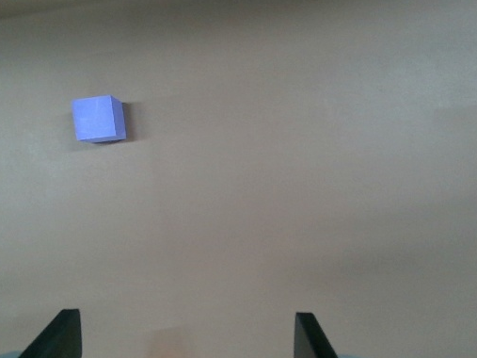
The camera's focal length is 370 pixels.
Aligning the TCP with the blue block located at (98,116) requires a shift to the left.
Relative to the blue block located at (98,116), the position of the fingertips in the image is lower.
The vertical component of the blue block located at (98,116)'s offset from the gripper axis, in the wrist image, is 11.8 cm up.
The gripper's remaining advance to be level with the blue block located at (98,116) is 38.7 cm.
